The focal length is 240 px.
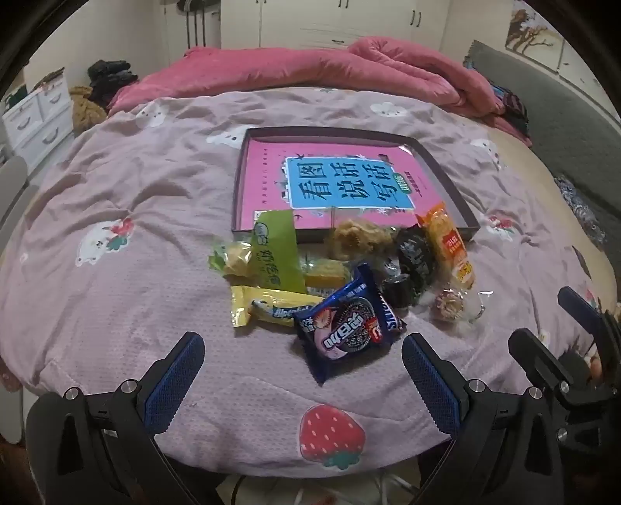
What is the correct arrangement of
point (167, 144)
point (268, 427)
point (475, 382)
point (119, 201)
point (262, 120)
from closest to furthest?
point (475, 382) < point (268, 427) < point (119, 201) < point (167, 144) < point (262, 120)

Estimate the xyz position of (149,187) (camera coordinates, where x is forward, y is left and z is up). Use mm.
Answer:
(262, 212, 107)

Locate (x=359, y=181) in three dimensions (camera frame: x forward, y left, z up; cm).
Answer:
(30.9, -7.4, 11.6)

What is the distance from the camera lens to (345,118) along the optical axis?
0.399 meters

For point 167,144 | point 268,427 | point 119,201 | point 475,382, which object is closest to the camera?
point 475,382

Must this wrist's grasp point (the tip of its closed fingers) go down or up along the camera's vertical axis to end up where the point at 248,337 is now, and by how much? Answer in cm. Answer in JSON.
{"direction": "down", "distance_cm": 2.4}

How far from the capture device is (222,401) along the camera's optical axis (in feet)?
0.518

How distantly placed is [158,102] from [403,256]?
59.7 centimetres

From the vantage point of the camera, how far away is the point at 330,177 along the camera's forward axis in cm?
31.0

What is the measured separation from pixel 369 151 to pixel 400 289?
268mm

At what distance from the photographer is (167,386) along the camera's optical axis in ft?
0.226

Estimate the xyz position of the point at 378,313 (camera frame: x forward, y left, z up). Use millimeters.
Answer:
(172, -55, -36)

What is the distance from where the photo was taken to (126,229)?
0.766ft

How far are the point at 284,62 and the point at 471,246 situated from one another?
0.712 metres

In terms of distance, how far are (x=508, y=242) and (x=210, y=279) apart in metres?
0.412

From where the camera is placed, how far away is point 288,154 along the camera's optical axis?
0.335 m

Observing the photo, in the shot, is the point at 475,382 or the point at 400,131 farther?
the point at 400,131

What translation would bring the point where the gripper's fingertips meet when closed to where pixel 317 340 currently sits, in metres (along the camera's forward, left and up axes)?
(0.032, -0.009, -0.017)

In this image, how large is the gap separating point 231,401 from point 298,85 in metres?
0.803

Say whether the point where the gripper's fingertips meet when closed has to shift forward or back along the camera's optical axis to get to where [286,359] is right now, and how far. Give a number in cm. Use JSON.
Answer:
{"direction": "forward", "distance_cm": 5.0}

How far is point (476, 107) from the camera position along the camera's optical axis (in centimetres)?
73.1

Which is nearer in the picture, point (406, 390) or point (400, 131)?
point (406, 390)

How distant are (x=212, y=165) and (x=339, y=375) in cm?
30.5

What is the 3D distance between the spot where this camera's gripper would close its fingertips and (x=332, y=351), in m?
0.046

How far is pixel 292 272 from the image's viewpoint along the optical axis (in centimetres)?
19.6

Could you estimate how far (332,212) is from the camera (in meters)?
0.272

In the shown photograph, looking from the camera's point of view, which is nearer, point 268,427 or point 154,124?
point 268,427
